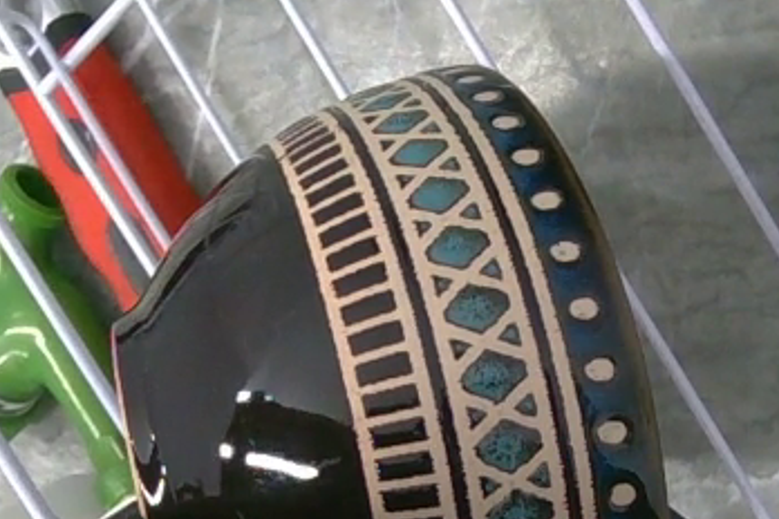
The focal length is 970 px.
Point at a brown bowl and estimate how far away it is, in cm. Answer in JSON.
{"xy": [397, 388], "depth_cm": 10.9}
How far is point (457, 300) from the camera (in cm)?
11.0
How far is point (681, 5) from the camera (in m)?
0.20
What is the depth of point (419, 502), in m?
0.11
